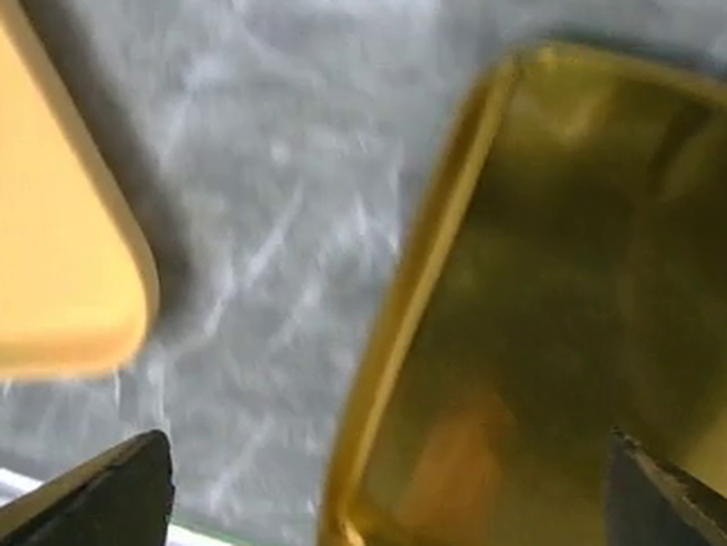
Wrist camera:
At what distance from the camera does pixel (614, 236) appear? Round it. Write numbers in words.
Seven inches.
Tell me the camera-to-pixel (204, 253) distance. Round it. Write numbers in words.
Eight inches.
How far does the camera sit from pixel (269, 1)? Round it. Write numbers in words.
Seven inches.
